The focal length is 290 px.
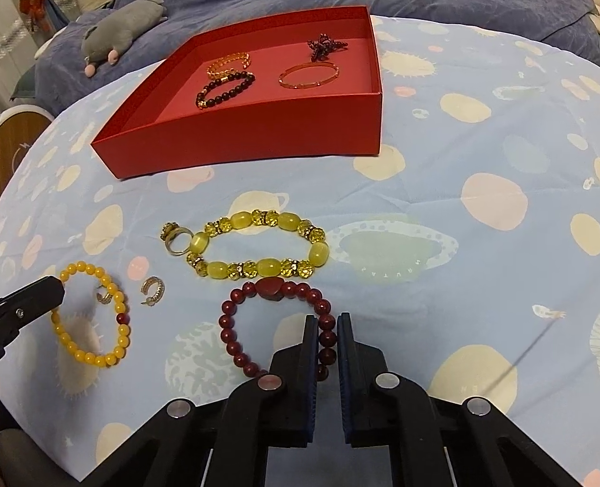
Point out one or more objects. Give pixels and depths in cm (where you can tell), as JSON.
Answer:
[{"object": "gold ring", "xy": [177, 237]}, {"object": "dark red bead bracelet", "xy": [251, 304]}, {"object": "yellow-green bead bracelet", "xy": [260, 242]}, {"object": "small hoop earring", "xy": [153, 290]}, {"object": "red tray", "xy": [251, 138], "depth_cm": 19.0}]

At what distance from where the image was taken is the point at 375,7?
612 millimetres

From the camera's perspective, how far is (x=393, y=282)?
0.470 feet

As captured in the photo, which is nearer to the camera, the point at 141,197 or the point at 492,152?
the point at 492,152

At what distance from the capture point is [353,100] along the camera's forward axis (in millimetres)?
154

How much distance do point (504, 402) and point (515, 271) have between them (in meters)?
0.072

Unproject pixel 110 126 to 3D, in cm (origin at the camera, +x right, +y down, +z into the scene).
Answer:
(-18.2, -11.1, 22.1)

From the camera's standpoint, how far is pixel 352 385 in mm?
77

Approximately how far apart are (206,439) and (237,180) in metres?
0.170

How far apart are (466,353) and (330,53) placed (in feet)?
1.072

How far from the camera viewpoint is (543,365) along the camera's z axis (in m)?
0.100

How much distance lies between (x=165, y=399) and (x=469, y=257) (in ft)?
0.604

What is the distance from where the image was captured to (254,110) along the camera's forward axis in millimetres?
169

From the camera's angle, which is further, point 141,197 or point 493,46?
point 493,46

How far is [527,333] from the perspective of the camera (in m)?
0.111

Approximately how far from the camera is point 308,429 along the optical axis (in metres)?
0.065

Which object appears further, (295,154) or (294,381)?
(295,154)

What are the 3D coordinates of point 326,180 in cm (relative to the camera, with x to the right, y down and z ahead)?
(1.7, -4.1, 18.7)
